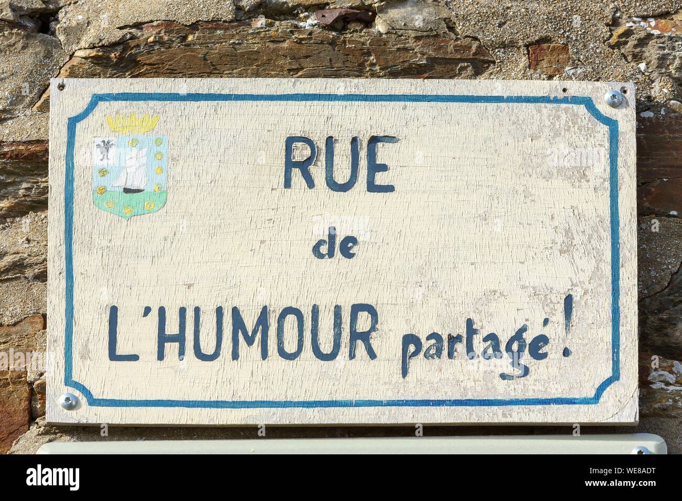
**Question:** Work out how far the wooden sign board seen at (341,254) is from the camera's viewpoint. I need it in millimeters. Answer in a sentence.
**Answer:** Measured from the camera, the wooden sign board seen at (341,254) is 716 mm away.

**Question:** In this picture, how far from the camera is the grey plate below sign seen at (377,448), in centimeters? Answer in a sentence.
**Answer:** The camera sees the grey plate below sign seen at (377,448) at a depth of 70.8 cm.

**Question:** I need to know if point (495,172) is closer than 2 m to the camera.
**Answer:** Yes

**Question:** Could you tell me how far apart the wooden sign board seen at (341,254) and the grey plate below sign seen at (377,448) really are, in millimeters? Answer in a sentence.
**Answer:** Going straight from the wooden sign board seen at (341,254) to the grey plate below sign seen at (377,448) covers 150 mm.

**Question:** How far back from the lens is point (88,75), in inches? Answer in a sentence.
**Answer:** The distance from the camera to point (88,75) is 29.5 in.

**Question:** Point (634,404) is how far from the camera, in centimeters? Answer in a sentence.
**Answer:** In camera coordinates, point (634,404) has a depth of 71.0 cm.

